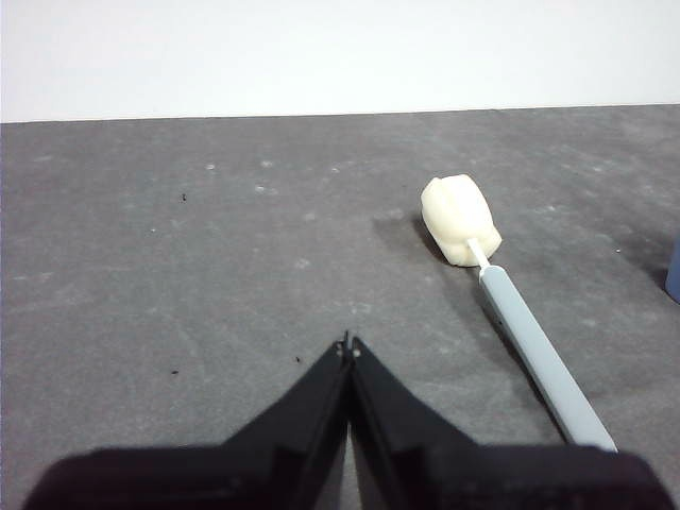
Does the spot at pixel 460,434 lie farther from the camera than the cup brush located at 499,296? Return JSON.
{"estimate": false}
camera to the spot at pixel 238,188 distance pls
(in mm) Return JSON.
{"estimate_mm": 508}
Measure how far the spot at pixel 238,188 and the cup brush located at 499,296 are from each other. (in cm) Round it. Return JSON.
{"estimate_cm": 30}
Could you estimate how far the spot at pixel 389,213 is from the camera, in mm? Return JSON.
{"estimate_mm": 480}
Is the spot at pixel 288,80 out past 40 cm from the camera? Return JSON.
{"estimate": true}
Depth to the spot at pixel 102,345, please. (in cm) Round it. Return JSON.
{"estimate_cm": 30}
